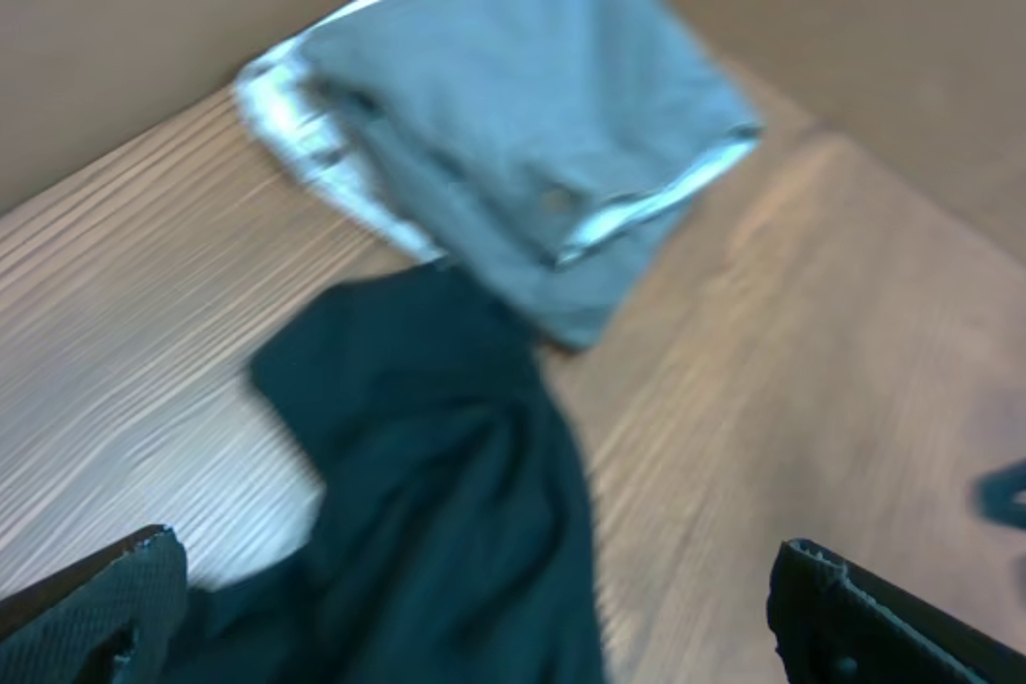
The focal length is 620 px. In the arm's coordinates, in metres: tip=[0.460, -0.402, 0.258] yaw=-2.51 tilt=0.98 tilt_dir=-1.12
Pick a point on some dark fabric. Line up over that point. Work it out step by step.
Dark fabric: pixel (434, 588)
Going straight down, the gripper lands at: (348, 639)
Error right in the image ~ 0.041 m
Error up in the image ~ 0.026 m
Image right, in the arm's axes = (cos(yaw), sin(yaw)) = (cos(-2.51), sin(-2.51)) = (-0.807, -0.590)
Image up, in the arm's axes = (-sin(yaw), cos(yaw)) = (0.590, -0.807)
Move = error right * image right + error up * image up = 0.041 * (-0.807, -0.590) + 0.026 * (0.590, -0.807) = (-0.018, -0.045) m
Target = tip + move = (0.460, -0.402) + (-0.018, -0.045) = (0.442, -0.447) m
Distance to move = sqrt((-0.018)**2 + (-0.045)**2) = 0.048 m
Already lined up (within 0.02 m)? 0.048 >= 0.02, so no
